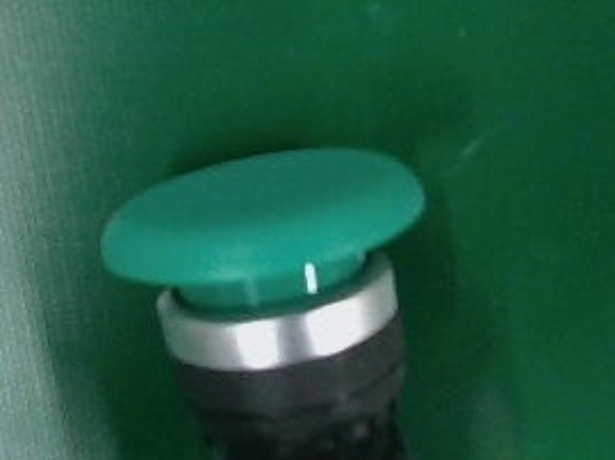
Length of the green-capped button (longest side) in inches? Answer: about 1.6 inches
Depth to the green-capped button, please. [inches] Answer: about 4.9 inches
